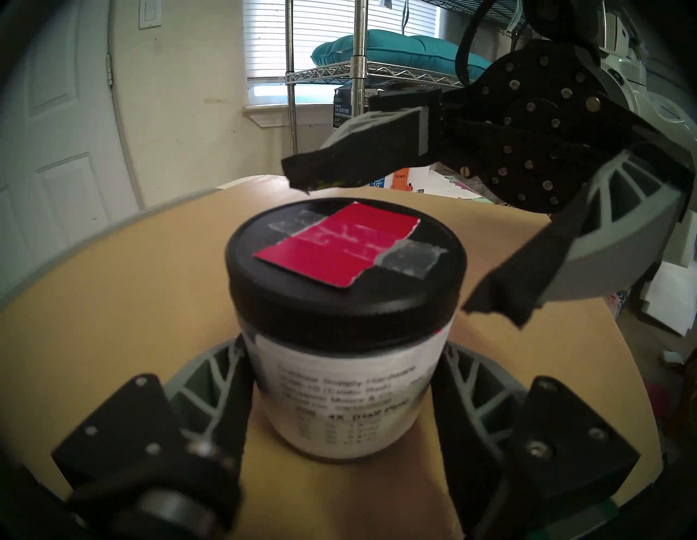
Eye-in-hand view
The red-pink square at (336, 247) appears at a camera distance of three inches.
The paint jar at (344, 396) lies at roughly three inches from the camera.
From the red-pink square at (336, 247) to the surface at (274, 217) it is one inch.
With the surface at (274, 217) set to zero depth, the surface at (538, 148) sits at one inch.
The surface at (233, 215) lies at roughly twelve inches from the camera.
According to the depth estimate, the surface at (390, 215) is four inches from the camera.
